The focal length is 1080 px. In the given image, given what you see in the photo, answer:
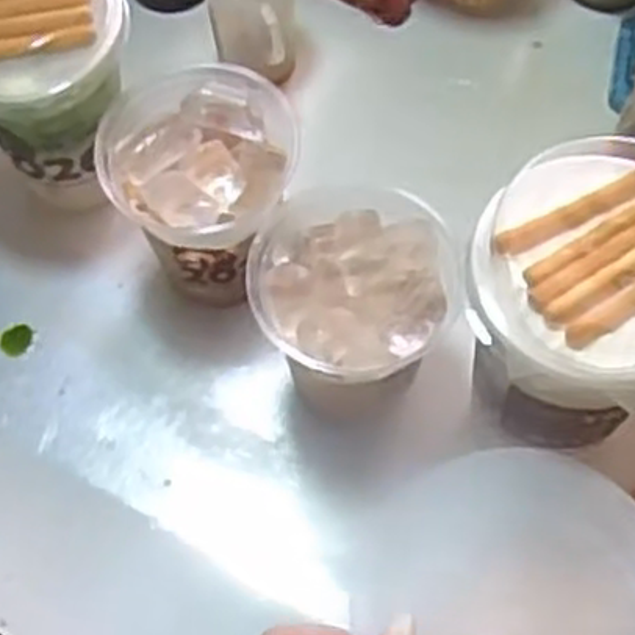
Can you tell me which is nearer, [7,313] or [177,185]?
[177,185]

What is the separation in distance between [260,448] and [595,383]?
7.75 inches

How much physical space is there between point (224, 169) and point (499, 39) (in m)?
0.22

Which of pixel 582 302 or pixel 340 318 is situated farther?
pixel 340 318

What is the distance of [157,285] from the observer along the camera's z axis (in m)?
0.56

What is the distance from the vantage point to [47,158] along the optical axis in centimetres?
53.0

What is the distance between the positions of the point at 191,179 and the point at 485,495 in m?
0.20

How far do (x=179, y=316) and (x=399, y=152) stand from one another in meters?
0.15

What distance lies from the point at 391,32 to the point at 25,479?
12.86 inches

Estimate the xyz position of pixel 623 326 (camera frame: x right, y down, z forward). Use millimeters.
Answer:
(106, 3, 379)

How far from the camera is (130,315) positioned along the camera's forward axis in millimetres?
556

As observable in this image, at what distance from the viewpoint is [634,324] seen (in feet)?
1.25

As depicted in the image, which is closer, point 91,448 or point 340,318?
point 340,318

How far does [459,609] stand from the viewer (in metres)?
0.38

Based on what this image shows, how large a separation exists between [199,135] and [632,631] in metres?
0.28

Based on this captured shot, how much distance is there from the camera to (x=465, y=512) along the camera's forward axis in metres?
0.41

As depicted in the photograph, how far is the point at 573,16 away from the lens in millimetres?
625

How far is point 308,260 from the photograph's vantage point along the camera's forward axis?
47.5 cm

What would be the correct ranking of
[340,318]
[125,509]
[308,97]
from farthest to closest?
[308,97]
[125,509]
[340,318]

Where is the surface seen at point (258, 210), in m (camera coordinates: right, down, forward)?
(-0.026, -0.048, 0.486)

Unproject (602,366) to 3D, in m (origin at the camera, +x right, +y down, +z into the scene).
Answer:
(0.099, 0.017, 0.378)

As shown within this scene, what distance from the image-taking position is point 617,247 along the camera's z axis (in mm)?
386

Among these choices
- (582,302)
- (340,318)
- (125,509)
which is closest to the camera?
(582,302)
